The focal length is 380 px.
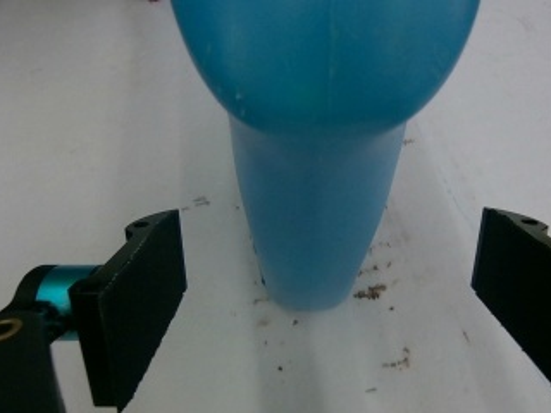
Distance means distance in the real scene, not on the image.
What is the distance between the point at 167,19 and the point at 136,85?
0.07 metres

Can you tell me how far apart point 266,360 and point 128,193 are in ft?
0.40

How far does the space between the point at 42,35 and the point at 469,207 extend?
12.70 inches

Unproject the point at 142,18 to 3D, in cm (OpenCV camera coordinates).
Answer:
(-10.2, -14.5, 28.9)

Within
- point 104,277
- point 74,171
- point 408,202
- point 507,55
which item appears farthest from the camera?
point 507,55

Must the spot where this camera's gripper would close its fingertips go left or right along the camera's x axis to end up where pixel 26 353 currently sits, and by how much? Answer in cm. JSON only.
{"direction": "left", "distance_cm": 4.9}

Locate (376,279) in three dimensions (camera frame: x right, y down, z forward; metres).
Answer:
(0.051, 0.037, 0.187)

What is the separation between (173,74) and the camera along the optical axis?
10.24 inches

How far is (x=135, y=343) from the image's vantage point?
7.6 centimetres

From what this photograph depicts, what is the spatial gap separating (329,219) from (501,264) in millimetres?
45

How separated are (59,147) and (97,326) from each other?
0.21m

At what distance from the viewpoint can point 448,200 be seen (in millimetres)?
205

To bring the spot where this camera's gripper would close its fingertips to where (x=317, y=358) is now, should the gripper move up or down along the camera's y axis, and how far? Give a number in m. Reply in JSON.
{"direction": "down", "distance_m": 0.064}

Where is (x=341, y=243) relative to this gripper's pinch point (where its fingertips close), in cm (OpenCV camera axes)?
(0.8, 0.5, 0.4)

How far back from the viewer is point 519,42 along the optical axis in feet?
0.84

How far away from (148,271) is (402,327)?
0.441 feet

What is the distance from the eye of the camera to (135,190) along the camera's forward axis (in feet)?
0.72

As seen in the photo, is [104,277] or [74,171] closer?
[104,277]

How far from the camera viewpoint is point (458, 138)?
0.732ft

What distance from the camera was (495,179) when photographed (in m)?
0.21

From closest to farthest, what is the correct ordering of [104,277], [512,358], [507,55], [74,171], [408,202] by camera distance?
[104,277], [512,358], [408,202], [74,171], [507,55]

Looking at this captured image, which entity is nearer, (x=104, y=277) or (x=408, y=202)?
(x=104, y=277)

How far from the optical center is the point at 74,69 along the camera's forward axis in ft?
0.88

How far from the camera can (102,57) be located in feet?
0.89

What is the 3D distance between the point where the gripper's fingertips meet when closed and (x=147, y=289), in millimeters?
52

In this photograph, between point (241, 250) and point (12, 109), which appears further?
point (12, 109)

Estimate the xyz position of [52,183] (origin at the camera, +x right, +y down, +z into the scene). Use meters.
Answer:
(-0.132, -0.014, 0.226)
